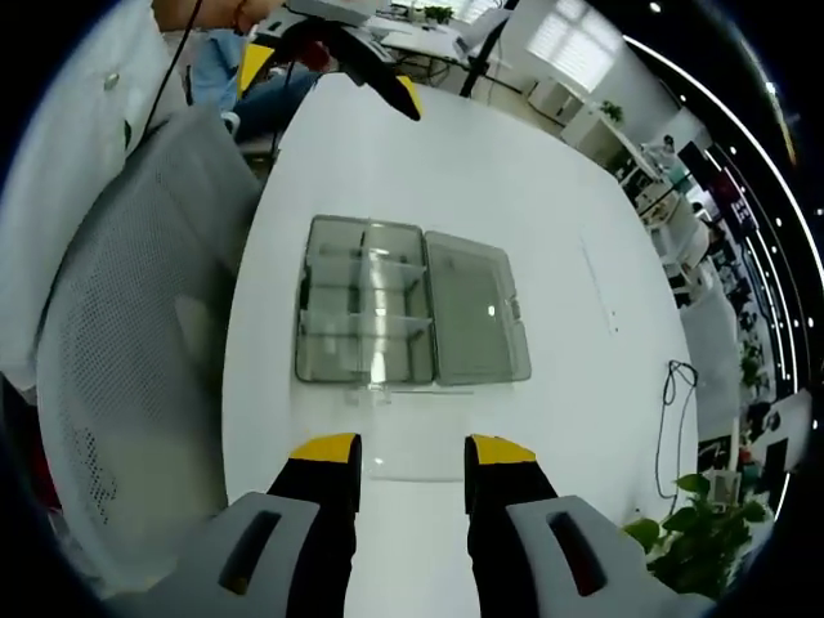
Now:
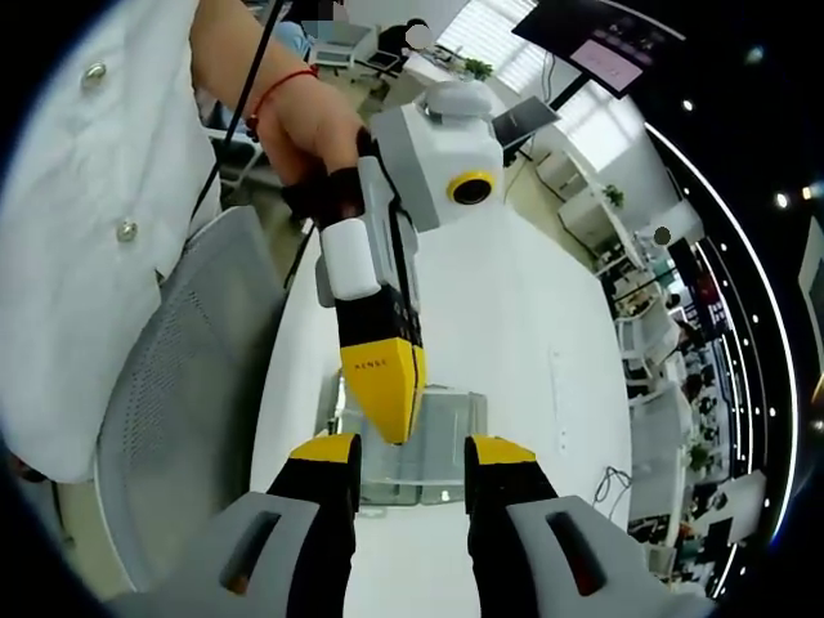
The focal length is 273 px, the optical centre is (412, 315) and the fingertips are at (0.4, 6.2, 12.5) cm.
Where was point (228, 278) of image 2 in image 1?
[195, 167]
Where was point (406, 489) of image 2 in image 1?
[419, 362]
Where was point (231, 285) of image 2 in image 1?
[196, 171]
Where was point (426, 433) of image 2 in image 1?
[435, 292]
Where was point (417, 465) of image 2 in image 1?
[431, 332]
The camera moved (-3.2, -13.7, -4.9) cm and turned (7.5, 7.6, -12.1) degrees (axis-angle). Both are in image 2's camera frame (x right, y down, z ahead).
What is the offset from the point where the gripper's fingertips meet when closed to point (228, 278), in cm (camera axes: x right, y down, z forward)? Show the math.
In image 1: (195, 167)
Lens distortion: too large to triangulate
Estimated depth ≈ 21.9 cm
Right of the camera ≈ -17.8 cm
Down from the camera ≈ -3.5 cm
Offset = (right, down, depth) - fingertips = (-17.8, -3.5, 21.9) - (0.4, 6.2, 12.5) = (-18.2, -9.7, 9.4) cm
If I closed now, would that point be between the fingertips? no
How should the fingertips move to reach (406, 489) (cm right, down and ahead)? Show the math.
In image 1: (419, 362)
Lens distortion: too large to triangulate
Estimated depth ≈ 29.0 cm
Right of the camera ≈ -0.8 cm
Down from the camera ≈ 21.8 cm
Offset = (right, down, depth) - fingertips = (-0.8, 21.8, 29.0) - (0.4, 6.2, 12.5) = (-1.2, 15.6, 16.5) cm
If I closed now, would that point be between the fingertips? no
